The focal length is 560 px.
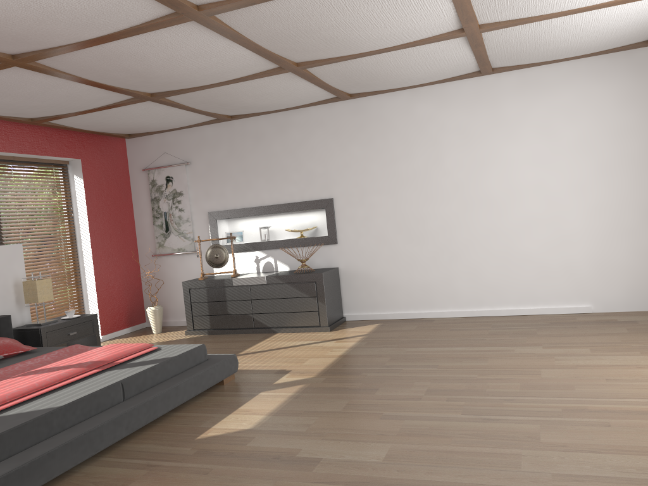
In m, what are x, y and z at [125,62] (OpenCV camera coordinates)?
(-1.35, -1.23, 3.82)

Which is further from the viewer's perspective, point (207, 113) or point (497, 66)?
point (207, 113)

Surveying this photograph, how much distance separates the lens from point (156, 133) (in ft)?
22.0

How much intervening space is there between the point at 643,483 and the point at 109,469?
7.90 feet

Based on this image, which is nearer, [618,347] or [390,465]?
[390,465]

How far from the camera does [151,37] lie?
3.46 meters

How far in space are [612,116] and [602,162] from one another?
43 cm

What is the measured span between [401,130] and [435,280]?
1607 millimetres

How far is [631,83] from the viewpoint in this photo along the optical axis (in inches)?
202

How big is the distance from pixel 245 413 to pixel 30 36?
2.53 meters

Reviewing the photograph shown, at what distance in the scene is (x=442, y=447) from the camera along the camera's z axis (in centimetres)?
268

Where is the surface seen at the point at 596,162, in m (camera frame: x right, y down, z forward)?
(2.56, -0.76, 5.27)

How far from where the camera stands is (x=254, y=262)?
6.61 meters

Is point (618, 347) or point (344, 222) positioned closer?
point (618, 347)

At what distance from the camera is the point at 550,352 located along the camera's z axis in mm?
4150

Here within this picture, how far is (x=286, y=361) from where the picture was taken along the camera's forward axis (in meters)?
4.66

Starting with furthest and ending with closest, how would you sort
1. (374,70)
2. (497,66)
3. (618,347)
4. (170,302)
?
1. (170,302)
2. (497,66)
3. (374,70)
4. (618,347)

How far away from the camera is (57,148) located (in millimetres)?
6082

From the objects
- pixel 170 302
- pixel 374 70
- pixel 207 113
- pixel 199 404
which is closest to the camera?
pixel 199 404

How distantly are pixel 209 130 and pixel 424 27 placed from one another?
3570mm

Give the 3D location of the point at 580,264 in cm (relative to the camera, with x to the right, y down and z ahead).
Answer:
(246, 21, 539)

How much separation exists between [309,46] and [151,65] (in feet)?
3.63

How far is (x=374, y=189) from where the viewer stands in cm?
604
